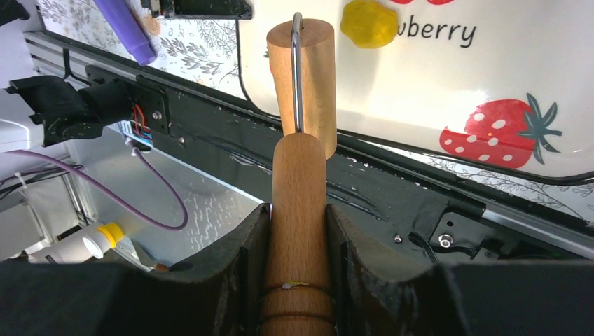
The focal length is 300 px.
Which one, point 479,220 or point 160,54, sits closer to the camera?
point 479,220

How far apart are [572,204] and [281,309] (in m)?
0.280

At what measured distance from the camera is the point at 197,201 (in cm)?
54.0

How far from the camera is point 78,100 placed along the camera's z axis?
0.414m

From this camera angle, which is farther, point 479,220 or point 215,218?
point 215,218

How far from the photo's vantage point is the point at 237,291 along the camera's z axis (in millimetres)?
81

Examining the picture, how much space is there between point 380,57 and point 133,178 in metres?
0.563

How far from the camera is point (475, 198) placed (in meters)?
0.298

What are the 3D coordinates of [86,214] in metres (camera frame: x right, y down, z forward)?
(-0.630, 0.127, 0.886)

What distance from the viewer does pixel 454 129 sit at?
273 millimetres

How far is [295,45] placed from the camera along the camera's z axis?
0.530 ft

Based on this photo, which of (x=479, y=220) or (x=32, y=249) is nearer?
(x=479, y=220)

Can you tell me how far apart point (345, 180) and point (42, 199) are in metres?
0.893

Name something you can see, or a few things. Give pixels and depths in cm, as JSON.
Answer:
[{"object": "dough", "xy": [369, 23], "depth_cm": 25.5}]

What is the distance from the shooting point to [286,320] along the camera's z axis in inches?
4.04

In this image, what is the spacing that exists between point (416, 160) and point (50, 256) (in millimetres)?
867

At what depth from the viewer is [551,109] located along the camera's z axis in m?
0.232

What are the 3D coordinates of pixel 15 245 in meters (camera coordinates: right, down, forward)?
(-0.769, 0.200, 0.812)
